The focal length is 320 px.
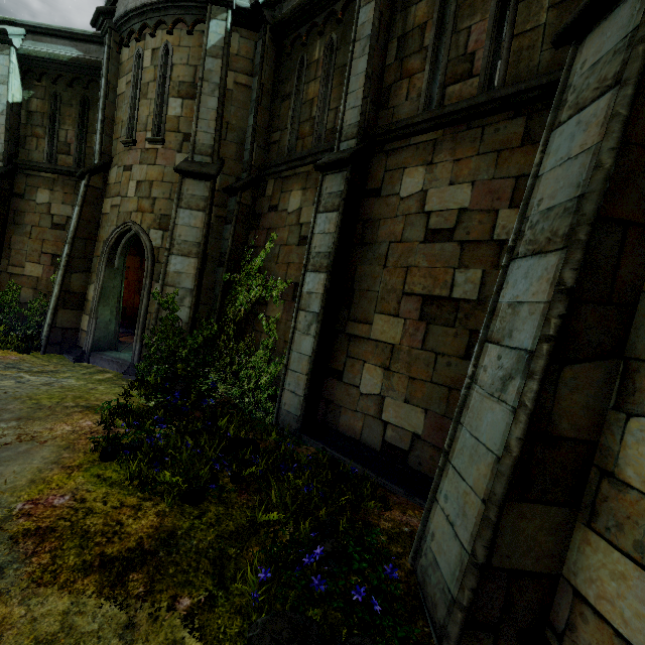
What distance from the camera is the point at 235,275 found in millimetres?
8289

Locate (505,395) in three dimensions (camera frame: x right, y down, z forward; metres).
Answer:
(1.44, 0.58, 2.55)

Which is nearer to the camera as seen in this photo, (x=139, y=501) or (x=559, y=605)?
(x=559, y=605)

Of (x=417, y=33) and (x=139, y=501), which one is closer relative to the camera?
(x=139, y=501)

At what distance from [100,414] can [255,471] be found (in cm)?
325

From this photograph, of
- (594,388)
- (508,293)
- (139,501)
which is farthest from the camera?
(139,501)

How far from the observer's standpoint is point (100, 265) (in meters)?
9.18

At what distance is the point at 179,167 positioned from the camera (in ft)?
25.9

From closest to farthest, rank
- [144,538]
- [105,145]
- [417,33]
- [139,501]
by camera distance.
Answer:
[144,538], [139,501], [417,33], [105,145]

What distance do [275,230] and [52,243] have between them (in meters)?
8.79

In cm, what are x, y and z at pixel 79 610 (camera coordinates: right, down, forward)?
(-181, 213, 239)

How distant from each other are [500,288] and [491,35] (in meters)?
4.51

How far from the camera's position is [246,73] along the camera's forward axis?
335 inches

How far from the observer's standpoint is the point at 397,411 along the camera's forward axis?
16.8ft

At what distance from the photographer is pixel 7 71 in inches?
417

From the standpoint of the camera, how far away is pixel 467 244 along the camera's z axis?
4.77 m

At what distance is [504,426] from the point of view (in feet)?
8.07

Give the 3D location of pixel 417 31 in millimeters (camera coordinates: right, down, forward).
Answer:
(1702, -5195, 5762)

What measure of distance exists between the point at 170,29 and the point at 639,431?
39.6ft

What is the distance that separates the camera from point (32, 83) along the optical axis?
1105cm

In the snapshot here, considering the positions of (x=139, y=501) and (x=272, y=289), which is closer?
(x=139, y=501)

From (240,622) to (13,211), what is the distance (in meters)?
14.6

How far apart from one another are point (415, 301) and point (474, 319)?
0.95 meters
